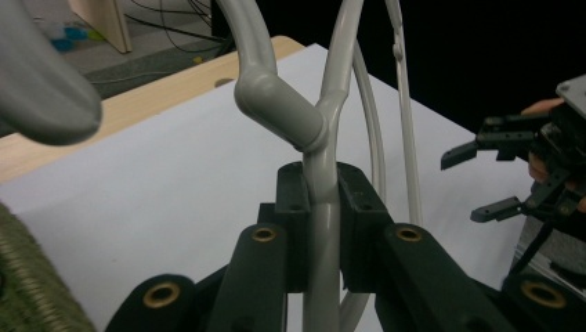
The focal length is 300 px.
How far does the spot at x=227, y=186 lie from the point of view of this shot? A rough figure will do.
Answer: 39 cm or so.
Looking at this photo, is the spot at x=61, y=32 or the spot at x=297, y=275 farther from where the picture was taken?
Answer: The spot at x=61, y=32 is deeper.
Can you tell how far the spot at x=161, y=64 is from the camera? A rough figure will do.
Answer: I'd estimate 165 cm.
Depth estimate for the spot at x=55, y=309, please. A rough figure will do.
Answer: I'd say 17 cm.
